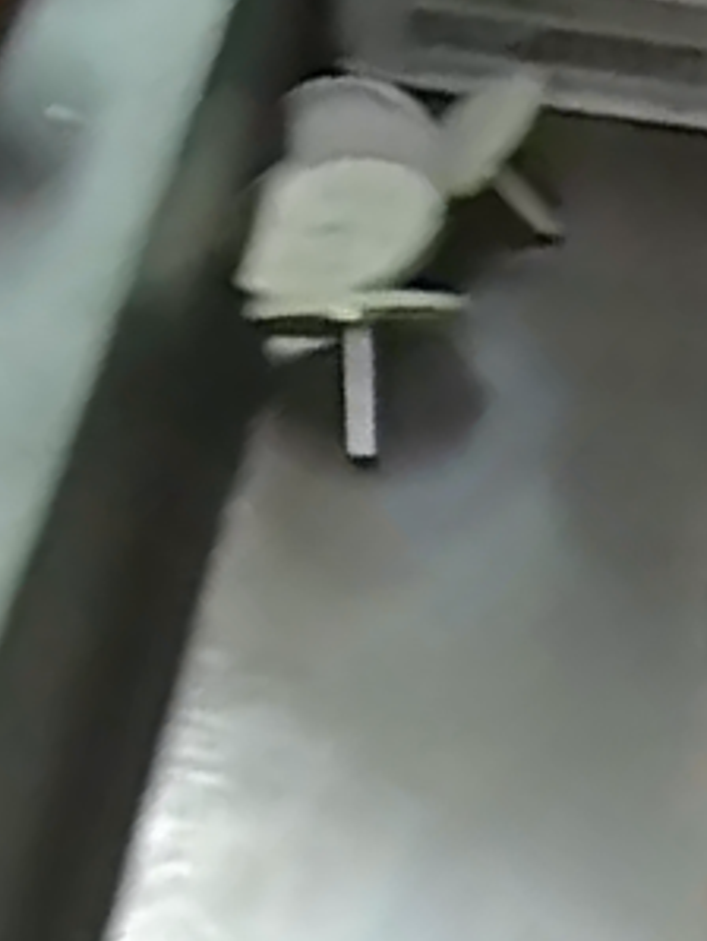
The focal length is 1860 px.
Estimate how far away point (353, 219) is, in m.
0.95
